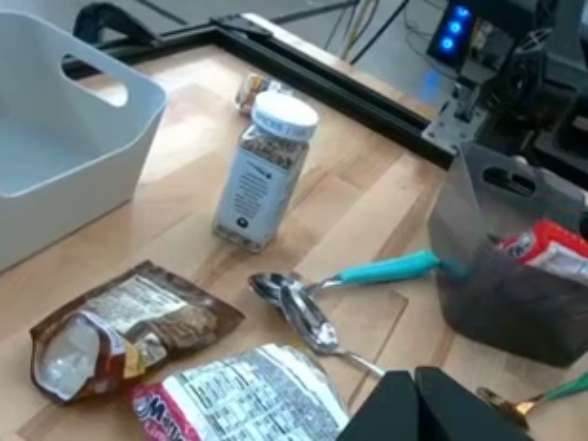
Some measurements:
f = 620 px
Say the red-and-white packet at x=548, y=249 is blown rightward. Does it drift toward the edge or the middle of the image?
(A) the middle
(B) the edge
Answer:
B
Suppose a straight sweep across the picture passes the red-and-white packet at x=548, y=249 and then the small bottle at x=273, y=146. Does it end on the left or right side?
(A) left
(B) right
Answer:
A
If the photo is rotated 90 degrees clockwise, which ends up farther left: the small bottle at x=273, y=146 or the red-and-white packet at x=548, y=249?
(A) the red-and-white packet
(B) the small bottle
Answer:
A
